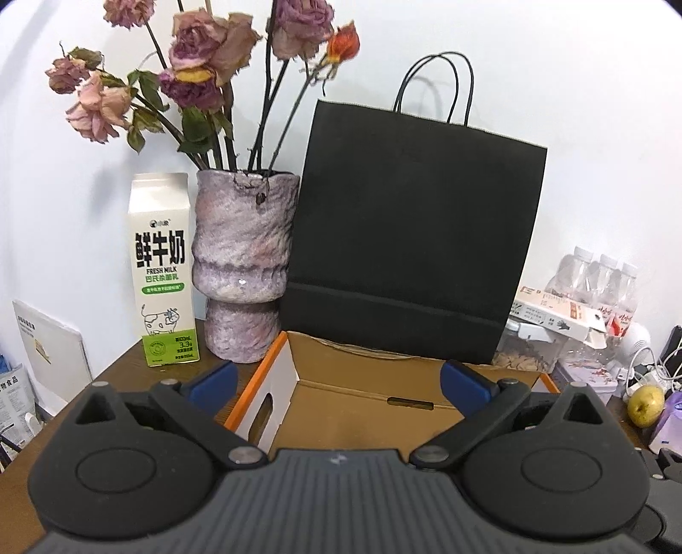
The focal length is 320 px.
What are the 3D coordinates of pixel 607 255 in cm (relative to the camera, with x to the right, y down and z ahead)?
(43.9, -4.7, 38.4)

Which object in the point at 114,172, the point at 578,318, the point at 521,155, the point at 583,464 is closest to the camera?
the point at 583,464

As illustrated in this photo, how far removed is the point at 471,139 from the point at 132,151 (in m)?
0.513

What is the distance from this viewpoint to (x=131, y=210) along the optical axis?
276 mm

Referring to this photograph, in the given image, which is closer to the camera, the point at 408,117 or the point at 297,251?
the point at 408,117

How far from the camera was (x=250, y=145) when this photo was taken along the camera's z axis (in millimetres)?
411

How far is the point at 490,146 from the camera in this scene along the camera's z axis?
0.886 ft

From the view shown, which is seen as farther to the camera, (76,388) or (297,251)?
(76,388)

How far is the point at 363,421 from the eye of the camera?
1.067ft

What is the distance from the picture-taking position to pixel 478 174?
0.282 meters

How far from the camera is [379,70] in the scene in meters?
0.353

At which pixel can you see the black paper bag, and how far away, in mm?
[416, 239], 314 mm

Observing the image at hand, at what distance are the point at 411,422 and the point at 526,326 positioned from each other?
0.174 meters

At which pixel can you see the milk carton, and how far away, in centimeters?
(164,273), 31.5 centimeters

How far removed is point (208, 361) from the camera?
38.1 cm

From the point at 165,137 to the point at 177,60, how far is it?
0.273 metres

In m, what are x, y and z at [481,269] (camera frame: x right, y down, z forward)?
(0.148, -0.015, 0.309)

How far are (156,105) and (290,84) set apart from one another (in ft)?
0.601

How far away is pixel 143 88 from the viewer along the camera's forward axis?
0.264 meters
